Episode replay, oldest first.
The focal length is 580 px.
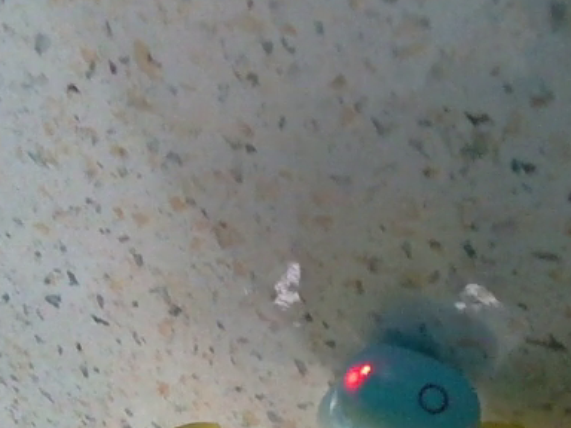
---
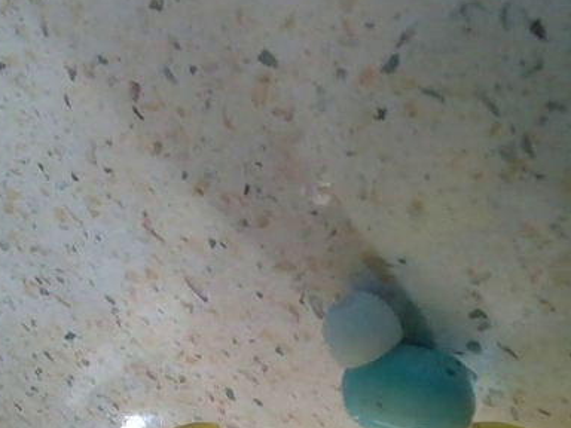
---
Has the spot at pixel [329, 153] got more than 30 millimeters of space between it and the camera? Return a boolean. true
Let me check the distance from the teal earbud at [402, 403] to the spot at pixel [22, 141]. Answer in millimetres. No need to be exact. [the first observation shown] It comes to 80 millimeters.
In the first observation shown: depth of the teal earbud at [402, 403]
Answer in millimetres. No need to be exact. The teal earbud at [402, 403] sits about 85 millimeters away.
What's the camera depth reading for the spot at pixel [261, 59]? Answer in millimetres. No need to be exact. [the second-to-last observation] Around 81 millimeters.
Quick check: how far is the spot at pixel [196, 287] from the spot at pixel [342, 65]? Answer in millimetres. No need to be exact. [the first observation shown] Somewhere around 49 millimeters.
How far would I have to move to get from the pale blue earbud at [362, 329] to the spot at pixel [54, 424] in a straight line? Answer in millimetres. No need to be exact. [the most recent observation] They're about 144 millimeters apart.
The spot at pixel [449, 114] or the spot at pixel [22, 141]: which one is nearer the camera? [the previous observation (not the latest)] The spot at pixel [449, 114], it seems.
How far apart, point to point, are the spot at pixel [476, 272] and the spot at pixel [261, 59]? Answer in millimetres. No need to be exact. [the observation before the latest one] roughly 42 millimeters
